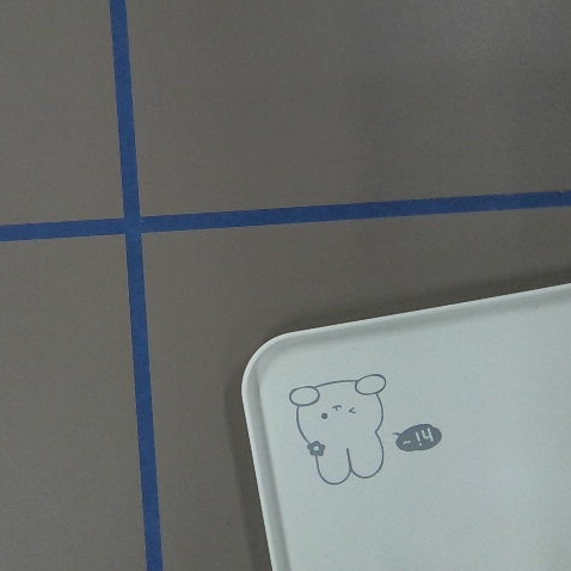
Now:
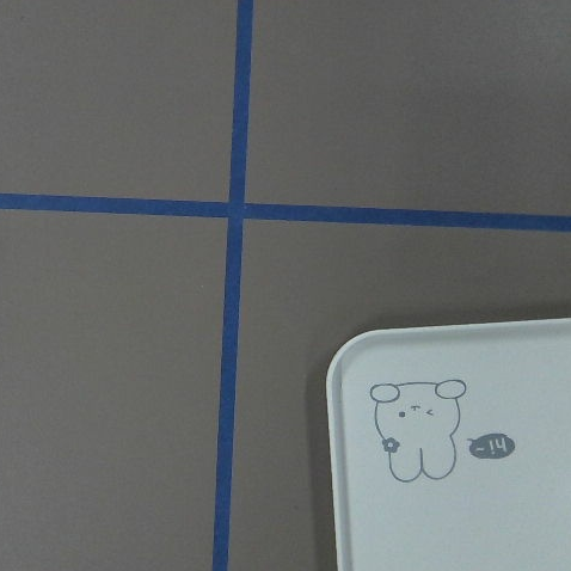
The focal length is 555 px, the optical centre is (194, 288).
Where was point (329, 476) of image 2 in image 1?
[257, 487]
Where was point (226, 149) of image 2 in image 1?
[115, 164]
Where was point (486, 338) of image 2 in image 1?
[400, 329]
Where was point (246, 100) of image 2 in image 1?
[130, 111]
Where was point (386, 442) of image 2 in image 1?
[311, 446]
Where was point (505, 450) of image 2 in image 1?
[433, 440]
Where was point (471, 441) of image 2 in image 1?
[397, 435]
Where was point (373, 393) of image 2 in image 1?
[292, 398]
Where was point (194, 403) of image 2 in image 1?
[111, 429]
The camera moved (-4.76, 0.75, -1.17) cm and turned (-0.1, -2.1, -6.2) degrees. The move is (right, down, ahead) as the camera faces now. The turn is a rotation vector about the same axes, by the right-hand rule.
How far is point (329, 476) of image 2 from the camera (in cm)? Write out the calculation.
Match in image 1: (257, 487)
Lens distortion: small
With the camera's turn undone = (257, 487) rotated by (0.1, 2.1, 6.2) degrees = (256, 493)
Parallax in x = 256 - 329 = -73 px
Pixels from centre = 256 - 194 = 62 px
Depth = (focal length * move right - pixels from centre * move ahead) / parallax = (555 * (-4.76) - 62 * (-1.17)) / (-73) = (-2641.8 - (-72.54)) / (-73) = -2569.26 / (-73) = 35.2 cm
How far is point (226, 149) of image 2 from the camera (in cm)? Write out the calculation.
Match in image 1: (115, 164)
Lens distortion: small
With the camera's turn undone = (115, 164) rotated by (0.1, 2.1, 6.2) degrees = (149, 157)
Parallax in x = 149 - 226 = -77 px
Pixels from centre = 149 - 194 = -45 px
Depth = (focal length * move right - pixels from centre * move ahead) / parallax = (555 * (-4.76) - (-45) * (-1.17)) / (-77) = (-2641.8 - 52.65) / (-77) = -2694.45 / (-77) = 35.0 cm
